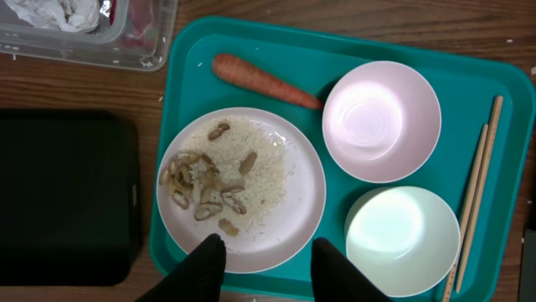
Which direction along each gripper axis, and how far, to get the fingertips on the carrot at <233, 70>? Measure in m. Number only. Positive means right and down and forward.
-0.037, -0.024, 0.218

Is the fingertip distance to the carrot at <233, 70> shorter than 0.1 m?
no

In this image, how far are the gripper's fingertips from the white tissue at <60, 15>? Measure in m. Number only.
0.306

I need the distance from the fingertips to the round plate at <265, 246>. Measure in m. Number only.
0.240

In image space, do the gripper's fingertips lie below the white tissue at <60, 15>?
yes

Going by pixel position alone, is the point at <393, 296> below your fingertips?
yes

